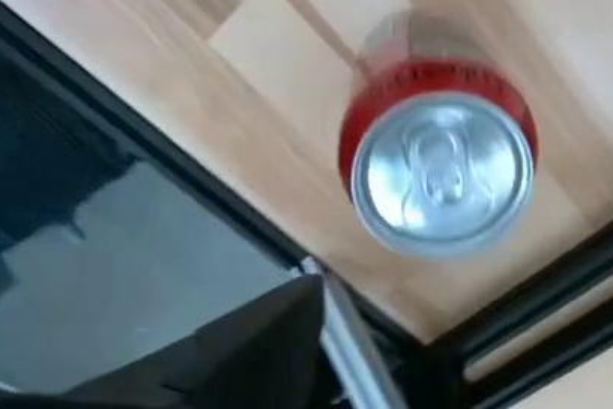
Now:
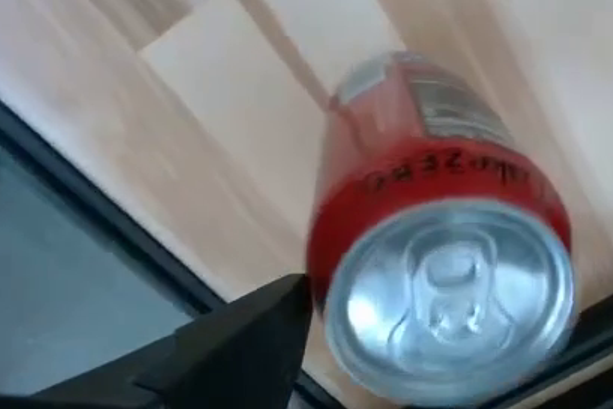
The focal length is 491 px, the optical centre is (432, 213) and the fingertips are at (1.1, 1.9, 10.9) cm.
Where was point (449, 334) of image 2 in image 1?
[444, 201]
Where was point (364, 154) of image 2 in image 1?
[370, 80]
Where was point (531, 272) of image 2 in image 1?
[497, 148]
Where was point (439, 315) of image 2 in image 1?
[433, 186]
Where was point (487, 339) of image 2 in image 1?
[473, 203]
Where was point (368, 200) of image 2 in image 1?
[374, 109]
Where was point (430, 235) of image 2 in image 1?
[418, 126]
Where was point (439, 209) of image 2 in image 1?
[420, 103]
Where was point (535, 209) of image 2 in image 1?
[490, 97]
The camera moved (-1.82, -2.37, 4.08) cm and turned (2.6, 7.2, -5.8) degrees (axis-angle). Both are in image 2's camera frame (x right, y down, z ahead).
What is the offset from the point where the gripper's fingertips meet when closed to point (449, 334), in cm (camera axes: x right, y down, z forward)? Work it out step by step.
Same point in image 1: (444, 201)
Lens distortion: small
Corrected for the turn = (444, 201) rotated by (-2.6, -7.2, 5.8) degrees = (382, 221)
Parallax in y = 221 - 334 = -113 px
Pixels from centre = 221 - 213 = 8 px
Depth = (focal length · move down - pixels from centre · move ahead) / parallax = (491 · (-2.37) - 8 · 4.08) / (-113) = (-1163.67 - 32.64) / (-113) = -1196.31 / (-113) = 10.6 cm
Right of the camera = (x - centre x) · depth / focal length = (449 - 432) · 10.6 / 491 = 0.4 cm
Down from the camera = (y - centre y) · depth / focal length = (334 - 213) · 10.6 / 491 = 2.6 cm
From the fingertips = (right, down, depth) - fingertips = (0.4, 2.6, 10.6) - (1.1, 1.9, 10.9) = (-0.7, 0.7, -0.3) cm
Between the fingers? yes
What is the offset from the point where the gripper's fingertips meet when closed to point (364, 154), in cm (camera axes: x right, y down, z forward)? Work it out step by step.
Same point in image 1: (370, 80)
Lens distortion: small
Corrected for the turn = (370, 80) rotated by (-2.6, -7.2, 5.8) degrees = (320, 92)
Parallax in y = 92 - 154 = -62 px
Pixels from centre = 92 - 213 = -121 px
Depth = (focal length · move down - pixels from centre · move ahead) / parallax = (491 · (-2.37) - (-121) · 4.08) / (-62) = (-1163.67 - (-493.68)) / (-62) = -669.99 / (-62) = 10.8 cm
Right of the camera = (x - centre x) · depth / focal length = (364 - 432) · 10.8 / 491 = -1.5 cm
Down from the camera = (y - centre y) · depth / focal length = (154 - 213) · 10.8 / 491 = -1.3 cm
From the fingertips = (right, down, depth) - fingertips = (-1.5, -1.3, 10.8) - (1.1, 1.9, 10.9) = (-2.6, -3.2, -0.1) cm
Between the fingers? no
